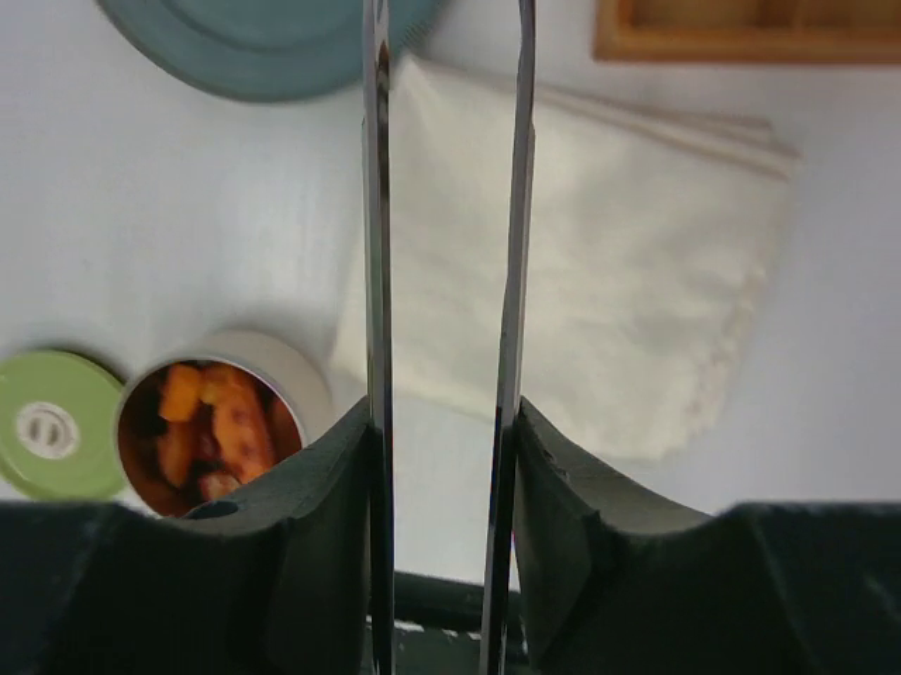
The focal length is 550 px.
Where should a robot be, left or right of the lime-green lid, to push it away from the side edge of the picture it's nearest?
left

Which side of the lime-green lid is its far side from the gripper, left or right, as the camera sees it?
left

